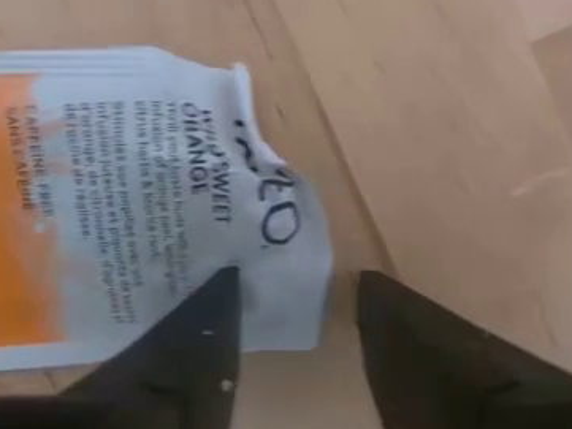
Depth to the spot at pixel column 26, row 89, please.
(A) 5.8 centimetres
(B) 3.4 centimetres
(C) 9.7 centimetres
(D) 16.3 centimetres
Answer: C
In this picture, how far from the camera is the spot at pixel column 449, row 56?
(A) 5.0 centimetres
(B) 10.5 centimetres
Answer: B
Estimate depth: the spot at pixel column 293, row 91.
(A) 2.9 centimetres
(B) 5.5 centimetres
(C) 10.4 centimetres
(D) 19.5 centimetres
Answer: C
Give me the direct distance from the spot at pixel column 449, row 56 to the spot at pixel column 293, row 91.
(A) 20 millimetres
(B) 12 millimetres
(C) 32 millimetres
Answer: C
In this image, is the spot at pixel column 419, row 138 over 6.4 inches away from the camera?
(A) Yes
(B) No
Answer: B
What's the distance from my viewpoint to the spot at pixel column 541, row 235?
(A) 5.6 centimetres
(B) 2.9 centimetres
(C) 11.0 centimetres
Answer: C
